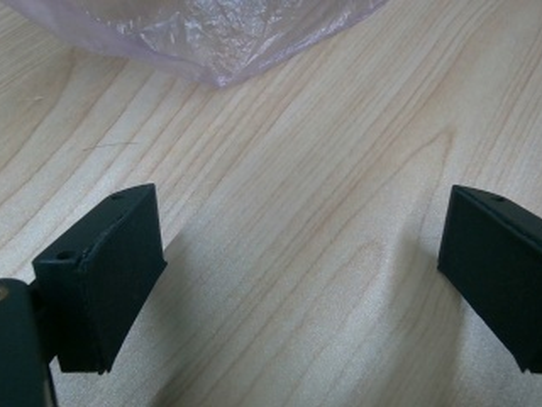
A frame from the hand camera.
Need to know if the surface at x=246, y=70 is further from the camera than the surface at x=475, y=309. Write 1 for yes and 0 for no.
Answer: 1
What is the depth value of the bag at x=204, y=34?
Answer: 14.1 cm
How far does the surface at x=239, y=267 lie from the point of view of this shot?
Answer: 10.1 cm
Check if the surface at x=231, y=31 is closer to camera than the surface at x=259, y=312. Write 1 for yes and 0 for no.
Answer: 0
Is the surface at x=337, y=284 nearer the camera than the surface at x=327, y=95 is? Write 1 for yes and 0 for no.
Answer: 1
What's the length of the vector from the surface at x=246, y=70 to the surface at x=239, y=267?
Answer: 7.3 cm
